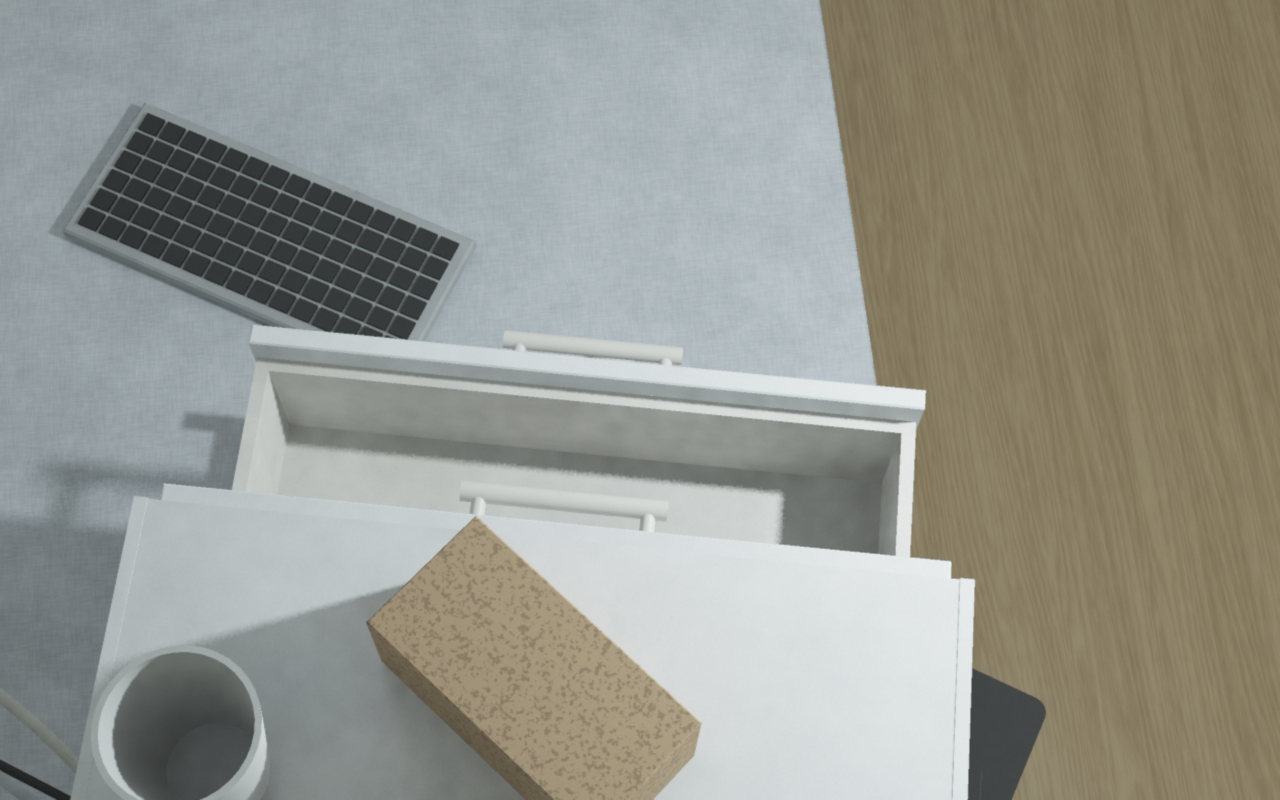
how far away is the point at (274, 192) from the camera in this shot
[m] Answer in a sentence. Relative to the camera, the point at (274, 192) sits at a depth of 1.54 metres.
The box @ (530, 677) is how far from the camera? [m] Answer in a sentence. Seen from the camera, the box @ (530, 677) lies at a depth of 0.85 metres.
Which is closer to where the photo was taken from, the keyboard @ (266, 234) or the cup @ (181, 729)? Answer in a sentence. Checking the keyboard @ (266, 234) against the cup @ (181, 729), the one with less depth is the cup.
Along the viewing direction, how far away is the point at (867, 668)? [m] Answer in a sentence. The camera is separated from the point at (867, 668) by 0.93 metres.
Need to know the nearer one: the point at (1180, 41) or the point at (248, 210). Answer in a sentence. Looking at the point at (1180, 41) and the point at (248, 210), what sits nearer the lens is the point at (248, 210).
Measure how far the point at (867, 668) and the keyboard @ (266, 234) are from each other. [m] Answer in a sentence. The straight-line distance between the point at (867, 668) and the keyboard @ (266, 234) is 0.77 metres.
